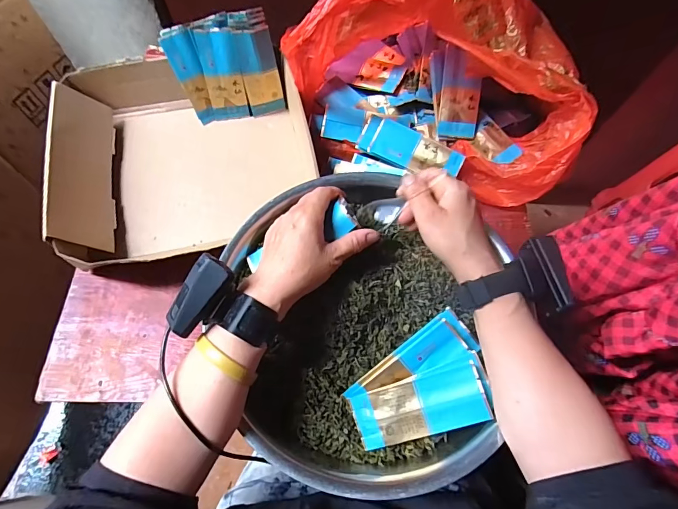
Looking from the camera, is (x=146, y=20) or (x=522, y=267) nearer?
(x=522, y=267)

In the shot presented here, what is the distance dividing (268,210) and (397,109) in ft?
0.923

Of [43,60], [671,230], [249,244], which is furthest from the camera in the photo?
[43,60]

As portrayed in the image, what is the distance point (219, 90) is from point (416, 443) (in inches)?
21.71

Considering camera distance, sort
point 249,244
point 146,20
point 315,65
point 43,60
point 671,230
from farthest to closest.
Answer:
1. point 43,60
2. point 146,20
3. point 315,65
4. point 249,244
5. point 671,230

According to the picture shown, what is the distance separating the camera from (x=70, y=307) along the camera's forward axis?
48.8 cm

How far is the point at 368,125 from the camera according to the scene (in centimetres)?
55.9

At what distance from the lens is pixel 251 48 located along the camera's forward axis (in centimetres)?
55.1

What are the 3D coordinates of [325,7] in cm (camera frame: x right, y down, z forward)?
(-1.5, -27.5, 42.9)

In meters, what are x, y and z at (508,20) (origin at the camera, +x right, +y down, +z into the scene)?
(0.218, -0.302, 0.494)

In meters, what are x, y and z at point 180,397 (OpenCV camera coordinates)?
(-0.130, 0.117, 0.316)

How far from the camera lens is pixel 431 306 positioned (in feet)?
1.360

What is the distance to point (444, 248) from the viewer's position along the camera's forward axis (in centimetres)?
36.3

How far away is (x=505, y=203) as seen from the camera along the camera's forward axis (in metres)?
0.558

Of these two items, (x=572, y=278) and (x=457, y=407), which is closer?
(x=457, y=407)

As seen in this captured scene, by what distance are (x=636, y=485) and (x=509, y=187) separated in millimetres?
378

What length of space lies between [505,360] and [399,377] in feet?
0.346

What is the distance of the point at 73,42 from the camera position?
0.798 m

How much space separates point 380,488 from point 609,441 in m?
0.189

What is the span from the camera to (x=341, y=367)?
0.418 m

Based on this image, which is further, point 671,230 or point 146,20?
point 146,20

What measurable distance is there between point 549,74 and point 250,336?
45.8 cm

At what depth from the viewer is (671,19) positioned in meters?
0.686
